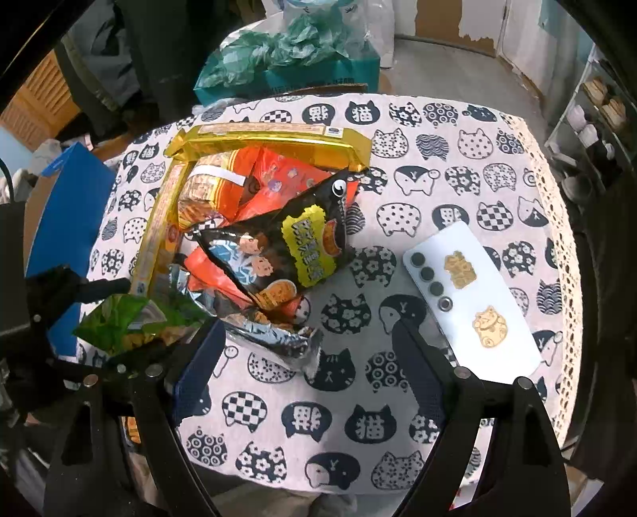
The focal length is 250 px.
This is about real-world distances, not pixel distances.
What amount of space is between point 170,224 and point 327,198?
0.171 metres

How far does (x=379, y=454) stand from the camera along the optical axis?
0.434 ft

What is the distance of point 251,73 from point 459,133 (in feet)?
0.985

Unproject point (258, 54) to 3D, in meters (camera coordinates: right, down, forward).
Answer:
(-0.078, -0.319, 0.282)

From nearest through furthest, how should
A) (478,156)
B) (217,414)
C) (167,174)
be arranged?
(217,414), (478,156), (167,174)

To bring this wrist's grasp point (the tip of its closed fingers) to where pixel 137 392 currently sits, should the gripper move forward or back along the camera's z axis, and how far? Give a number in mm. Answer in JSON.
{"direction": "back", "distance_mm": 74}

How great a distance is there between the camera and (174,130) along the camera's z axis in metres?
0.287

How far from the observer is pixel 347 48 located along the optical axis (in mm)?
283

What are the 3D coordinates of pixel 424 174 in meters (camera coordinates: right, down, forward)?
(0.116, -0.083, 0.215)

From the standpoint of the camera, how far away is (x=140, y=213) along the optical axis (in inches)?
10.16

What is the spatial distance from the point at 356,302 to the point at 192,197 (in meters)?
0.168

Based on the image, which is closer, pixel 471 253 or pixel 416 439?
pixel 416 439

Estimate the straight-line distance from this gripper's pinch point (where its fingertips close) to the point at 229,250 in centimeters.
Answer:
6.2

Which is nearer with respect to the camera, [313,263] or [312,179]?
[313,263]

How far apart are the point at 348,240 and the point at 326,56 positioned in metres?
0.307

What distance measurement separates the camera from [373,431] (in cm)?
14.4

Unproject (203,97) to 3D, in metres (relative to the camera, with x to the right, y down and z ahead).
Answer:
(-0.196, -0.299, 0.357)

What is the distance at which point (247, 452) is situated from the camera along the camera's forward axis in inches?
5.49

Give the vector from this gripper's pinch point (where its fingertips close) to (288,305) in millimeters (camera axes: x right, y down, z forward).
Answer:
(-17, 1, 61)

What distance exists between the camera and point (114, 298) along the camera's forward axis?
0.531 ft

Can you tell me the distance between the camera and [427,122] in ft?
0.715

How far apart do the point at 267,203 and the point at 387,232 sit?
0.106 m

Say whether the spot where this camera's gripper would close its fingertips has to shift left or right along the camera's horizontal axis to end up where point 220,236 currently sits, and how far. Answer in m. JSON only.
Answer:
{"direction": "left", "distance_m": 0.051}

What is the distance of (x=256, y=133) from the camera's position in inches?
8.29

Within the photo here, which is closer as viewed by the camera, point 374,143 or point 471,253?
point 471,253

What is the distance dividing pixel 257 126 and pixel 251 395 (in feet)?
0.798

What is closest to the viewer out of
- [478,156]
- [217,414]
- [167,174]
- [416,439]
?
[416,439]
